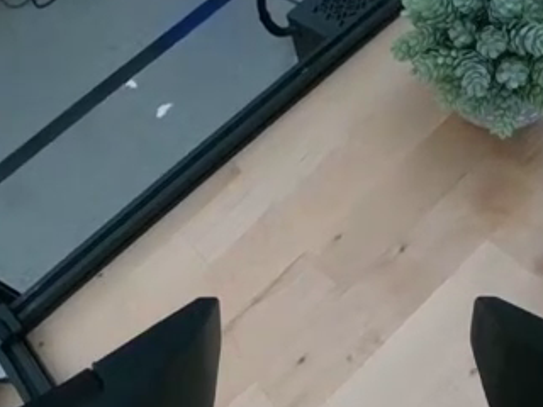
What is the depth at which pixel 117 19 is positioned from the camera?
1962 mm

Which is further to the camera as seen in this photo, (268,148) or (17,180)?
(17,180)

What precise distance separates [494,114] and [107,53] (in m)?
1.726

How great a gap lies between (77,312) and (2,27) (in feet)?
6.497

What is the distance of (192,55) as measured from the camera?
5.886 feet

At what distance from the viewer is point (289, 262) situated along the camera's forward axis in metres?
0.429

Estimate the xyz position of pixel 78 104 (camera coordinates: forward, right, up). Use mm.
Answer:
(1805, -612, 315)

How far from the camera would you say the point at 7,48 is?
6.670 feet

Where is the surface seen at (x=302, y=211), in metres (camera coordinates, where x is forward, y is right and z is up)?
(0.447, 0.026, -0.007)

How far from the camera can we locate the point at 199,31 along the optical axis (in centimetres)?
184.0

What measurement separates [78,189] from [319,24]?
38.65 inches

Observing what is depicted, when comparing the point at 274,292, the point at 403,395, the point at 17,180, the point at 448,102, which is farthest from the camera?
the point at 17,180

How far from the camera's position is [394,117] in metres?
0.471

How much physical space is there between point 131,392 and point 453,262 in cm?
36.5

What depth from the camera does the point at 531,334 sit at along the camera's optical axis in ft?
0.271

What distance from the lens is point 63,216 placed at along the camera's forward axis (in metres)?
1.591

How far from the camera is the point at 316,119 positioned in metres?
0.489

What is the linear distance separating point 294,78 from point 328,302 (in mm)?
207

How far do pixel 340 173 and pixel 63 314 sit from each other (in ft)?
0.834

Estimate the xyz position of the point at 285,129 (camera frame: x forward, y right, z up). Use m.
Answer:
(0.492, 0.014, 0.065)

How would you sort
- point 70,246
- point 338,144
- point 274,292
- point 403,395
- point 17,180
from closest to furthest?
1. point 403,395
2. point 274,292
3. point 338,144
4. point 70,246
5. point 17,180

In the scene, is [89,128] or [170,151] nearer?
[170,151]

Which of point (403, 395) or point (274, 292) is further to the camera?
point (274, 292)
